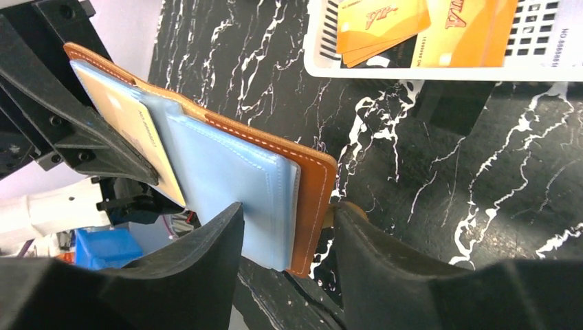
> In this photo, does the spot at pixel (34, 74) lie less than 10cm from the point the shot was taken from? Answer yes or no.
no
> Judging from the image, how far is the spot at pixel (321, 168) from the spot at pixel (34, 74), in centimeters?
17.5cm
> How far do you reckon the spot at pixel (557, 84) is from the spot at pixel (35, 44), in centimeters?
33.6cm
> How far is the spot at pixel (500, 245) from me, looking through this camera, in centimeters?
22.6cm
> What depth would a depth sensor at the camera report for the spot at pixel (321, 168), in centimeters?
11.4cm
> hey which is further back, the spot at pixel (359, 175) or the spot at pixel (535, 114)
the spot at pixel (359, 175)
